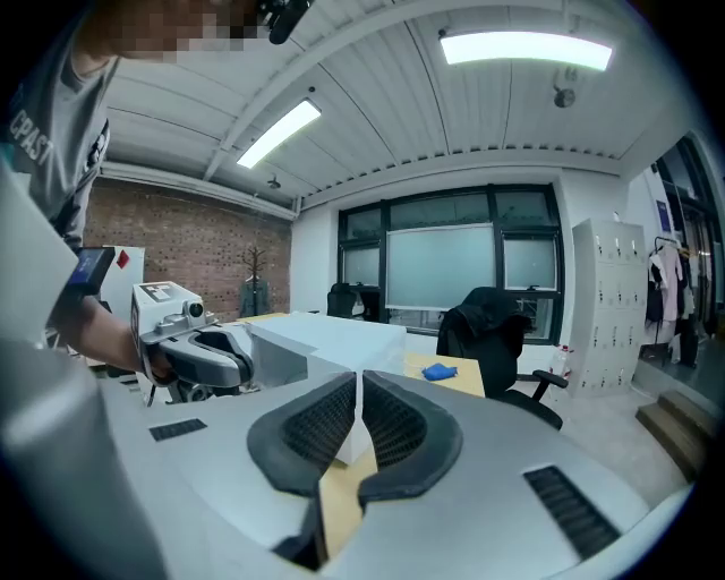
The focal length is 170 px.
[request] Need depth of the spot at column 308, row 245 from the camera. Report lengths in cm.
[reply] That's 336.8 centimetres.
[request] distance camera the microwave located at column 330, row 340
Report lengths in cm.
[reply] I'd say 37.7 centimetres.
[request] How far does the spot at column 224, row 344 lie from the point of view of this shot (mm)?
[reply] Its depth is about 157 millimetres.
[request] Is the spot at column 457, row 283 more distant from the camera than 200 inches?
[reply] Nope
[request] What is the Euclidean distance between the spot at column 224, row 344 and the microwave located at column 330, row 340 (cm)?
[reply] It comes to 24.3 centimetres.
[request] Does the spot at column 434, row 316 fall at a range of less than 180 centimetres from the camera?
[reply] Nope
